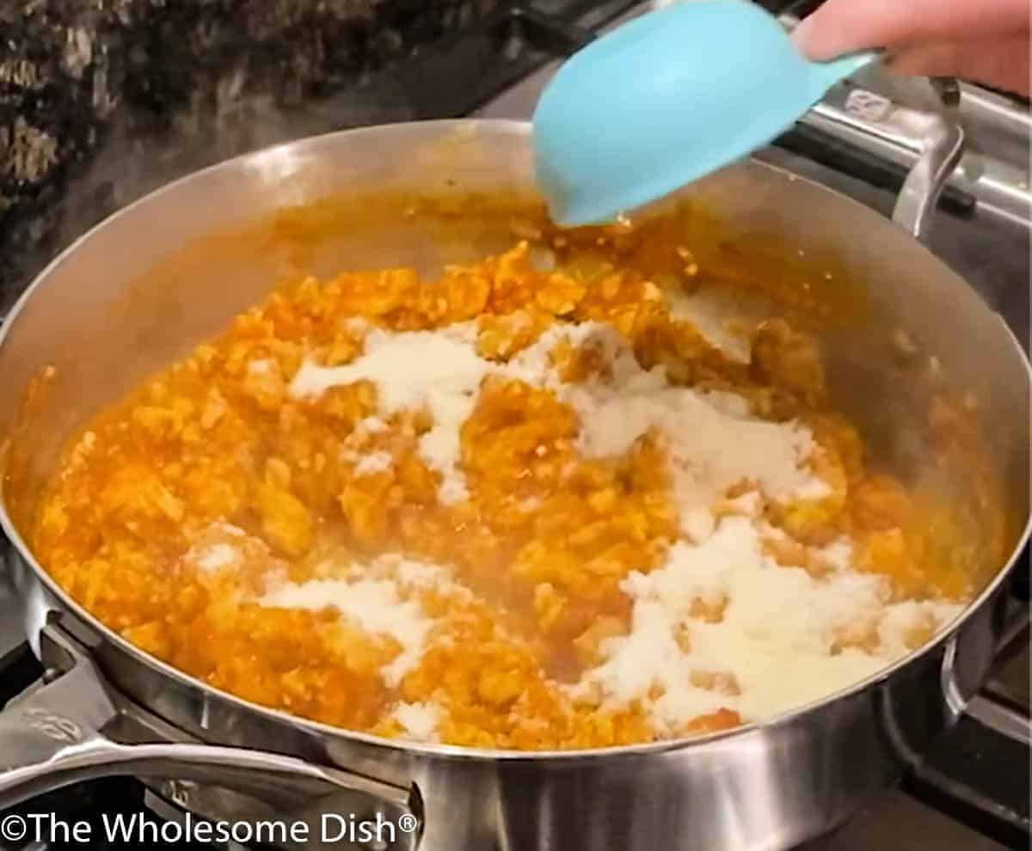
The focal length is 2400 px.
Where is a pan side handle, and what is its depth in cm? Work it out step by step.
Position in the image: (901, 136)
Endpoints: (845, 97), (942, 190)
Apparent span = √((942 - 845)² + (190 - 97)²) = 134 px
True span ≈ 4.5 cm
Depth = focal length × true span / apparent span = 2400 × 4.5 / 134 = 80.6 cm
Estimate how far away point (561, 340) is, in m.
0.755
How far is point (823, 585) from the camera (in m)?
0.691
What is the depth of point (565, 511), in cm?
70.1
